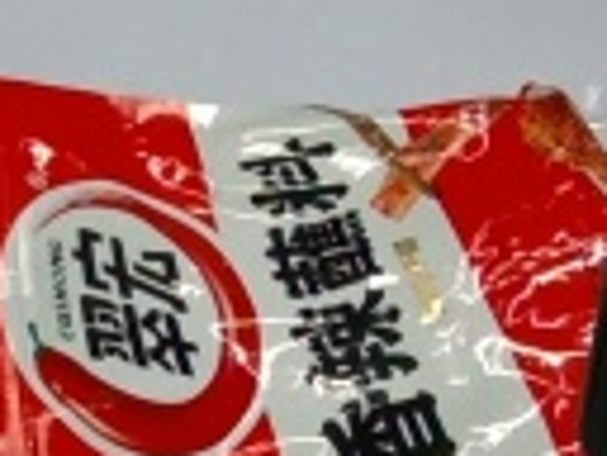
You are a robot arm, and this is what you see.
depth of pixel (538,121) (centimeters): 29.6
depth to pixel (571,287) (centimeters): 25.7
d(pixel (571,287), pixel (286,258)) (centimeters): 7.0
depth excess of pixel (329,2) over pixel (286,258) (centimeters): 11.1
